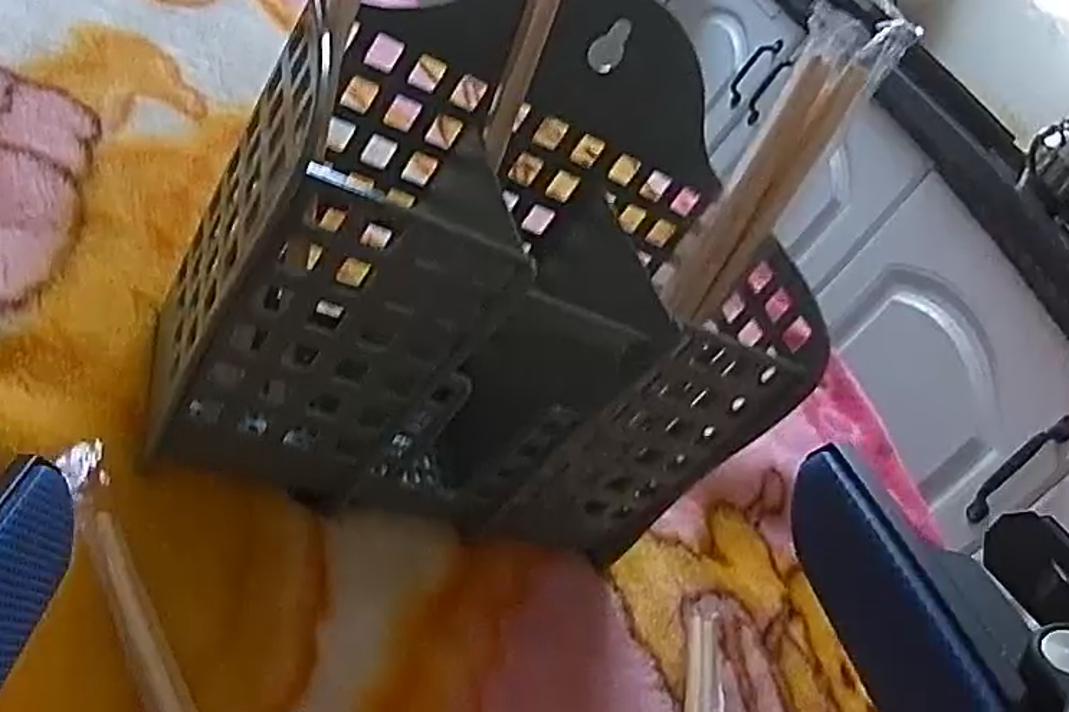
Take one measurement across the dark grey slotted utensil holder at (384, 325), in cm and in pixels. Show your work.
Physical span ≈ 15.7 cm
Opposite edges: (457, 523), (557, 21)
Apparent span = √((557 − 457)² + (523 − 21)²) = 512 px
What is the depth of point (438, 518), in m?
0.271
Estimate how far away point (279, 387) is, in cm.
22.4
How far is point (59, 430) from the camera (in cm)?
22.2
